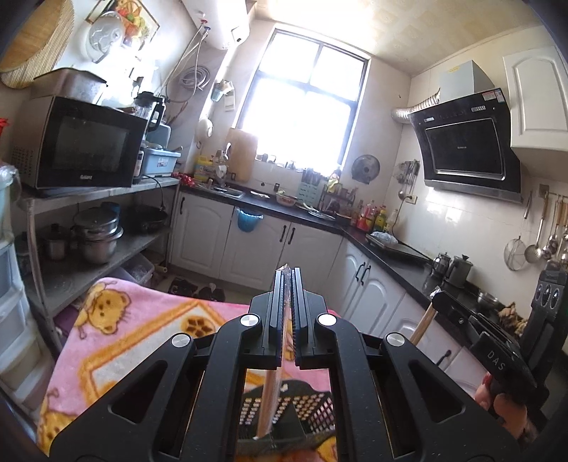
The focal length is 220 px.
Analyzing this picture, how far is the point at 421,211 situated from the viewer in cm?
151.2

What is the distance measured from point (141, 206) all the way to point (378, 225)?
1929 millimetres

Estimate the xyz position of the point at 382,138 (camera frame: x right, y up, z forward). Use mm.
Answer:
(1031, 914, 1982)

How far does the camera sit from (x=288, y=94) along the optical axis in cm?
194.1

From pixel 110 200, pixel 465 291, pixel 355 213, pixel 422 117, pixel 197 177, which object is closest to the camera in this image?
pixel 465 291

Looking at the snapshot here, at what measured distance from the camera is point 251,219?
140.7 centimetres

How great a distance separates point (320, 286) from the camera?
5.501ft

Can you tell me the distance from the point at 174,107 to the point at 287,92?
1135 mm

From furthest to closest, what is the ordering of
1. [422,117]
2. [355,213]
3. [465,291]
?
1. [355,213]
2. [422,117]
3. [465,291]

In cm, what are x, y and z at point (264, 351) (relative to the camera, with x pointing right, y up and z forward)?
(-0.7, -4.3, 6.7)

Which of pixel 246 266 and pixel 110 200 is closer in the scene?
pixel 110 200

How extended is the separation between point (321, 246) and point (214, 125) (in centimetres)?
144.7

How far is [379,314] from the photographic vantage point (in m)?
0.928

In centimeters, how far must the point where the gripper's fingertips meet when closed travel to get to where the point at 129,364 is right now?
41.5

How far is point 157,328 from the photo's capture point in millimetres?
417

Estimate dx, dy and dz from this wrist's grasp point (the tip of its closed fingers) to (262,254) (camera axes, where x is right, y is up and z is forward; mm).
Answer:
(-150, -166, 1444)

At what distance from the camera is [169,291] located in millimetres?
1327

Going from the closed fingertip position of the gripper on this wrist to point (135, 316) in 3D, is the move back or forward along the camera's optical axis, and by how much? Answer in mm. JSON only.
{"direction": "forward", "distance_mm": 289}

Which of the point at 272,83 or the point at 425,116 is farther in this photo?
the point at 272,83

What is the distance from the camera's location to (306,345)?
70 millimetres

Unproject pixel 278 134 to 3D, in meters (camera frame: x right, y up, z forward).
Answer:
(-0.047, 0.906, 2.015)

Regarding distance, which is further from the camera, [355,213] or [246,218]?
[355,213]

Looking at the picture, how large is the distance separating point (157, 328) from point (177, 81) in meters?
1.722

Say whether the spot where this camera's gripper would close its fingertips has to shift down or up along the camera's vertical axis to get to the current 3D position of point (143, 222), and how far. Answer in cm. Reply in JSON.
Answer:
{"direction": "up", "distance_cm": 6.0}

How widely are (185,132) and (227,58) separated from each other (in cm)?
80.4

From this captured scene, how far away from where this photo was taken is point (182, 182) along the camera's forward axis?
4.521ft

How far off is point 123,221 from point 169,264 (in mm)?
548
